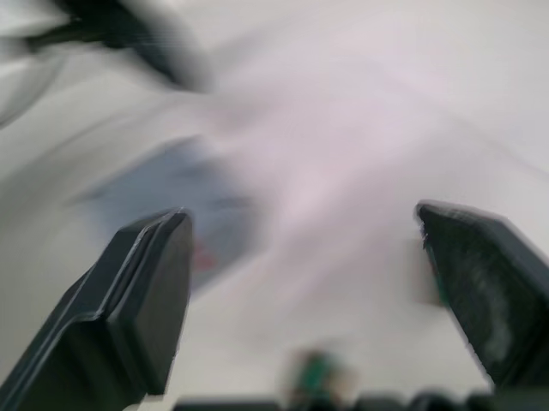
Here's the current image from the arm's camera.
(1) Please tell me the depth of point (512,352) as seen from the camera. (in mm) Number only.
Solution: 63
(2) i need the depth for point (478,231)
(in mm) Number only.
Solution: 73
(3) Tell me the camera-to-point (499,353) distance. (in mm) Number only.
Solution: 67
